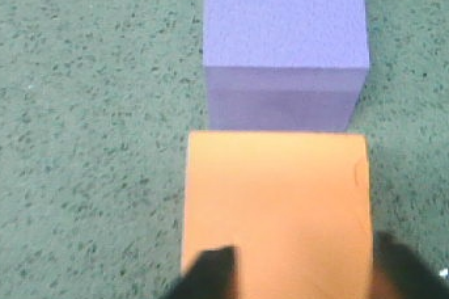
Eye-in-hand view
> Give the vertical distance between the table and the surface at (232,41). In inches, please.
Its height is 2.4 in.
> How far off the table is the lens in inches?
The camera is at 10.4 in.
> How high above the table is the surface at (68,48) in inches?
Its height is 0.0 in.
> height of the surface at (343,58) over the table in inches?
It's 2.4 in up.
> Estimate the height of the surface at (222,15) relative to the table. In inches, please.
It's 2.4 in up.
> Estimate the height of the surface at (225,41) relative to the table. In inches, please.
It's 2.4 in up.
